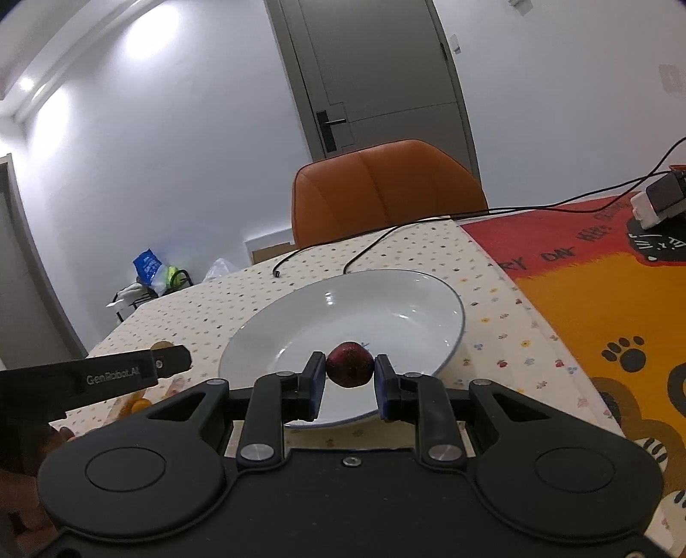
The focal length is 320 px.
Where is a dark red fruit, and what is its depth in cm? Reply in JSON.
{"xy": [348, 364], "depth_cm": 12.6}
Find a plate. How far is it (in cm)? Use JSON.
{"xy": [386, 300], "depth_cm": 31.1}
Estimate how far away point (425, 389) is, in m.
0.088
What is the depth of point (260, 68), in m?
1.395
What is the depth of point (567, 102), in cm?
67.0
